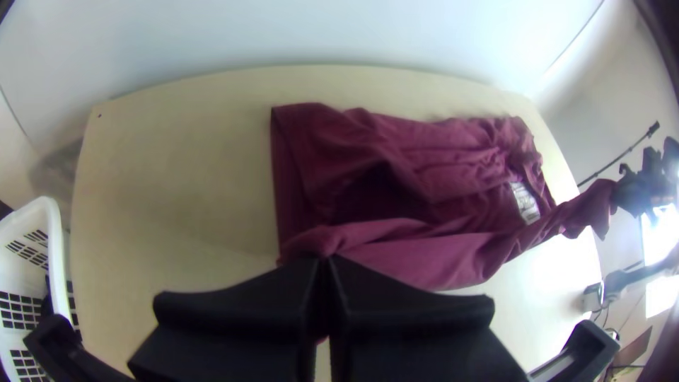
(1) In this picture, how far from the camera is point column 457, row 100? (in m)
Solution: About 0.417 m.
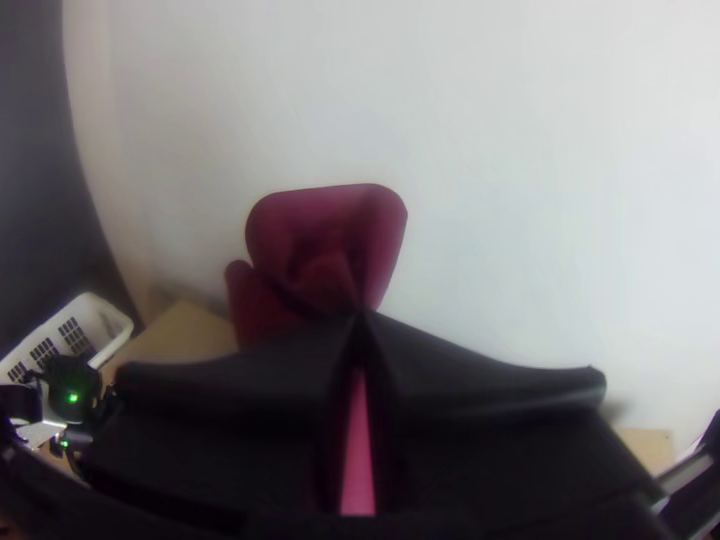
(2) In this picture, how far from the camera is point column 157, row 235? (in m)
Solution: About 0.952 m.
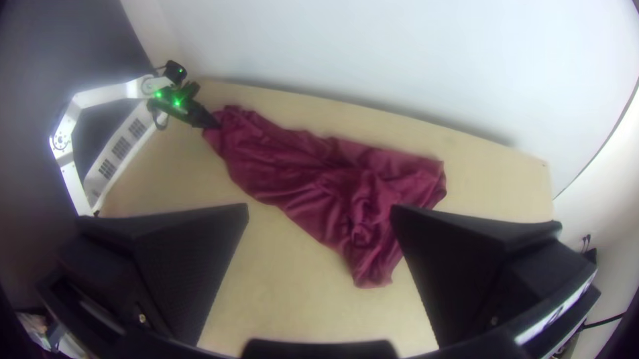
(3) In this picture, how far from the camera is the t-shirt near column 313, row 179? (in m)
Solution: About 0.459 m.
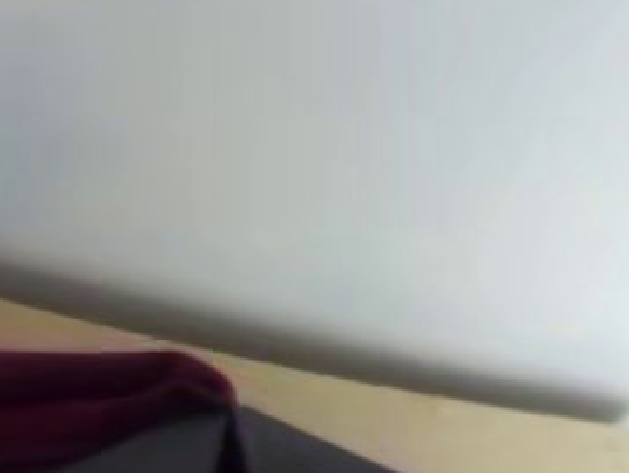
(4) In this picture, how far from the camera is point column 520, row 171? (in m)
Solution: About 0.590 m.
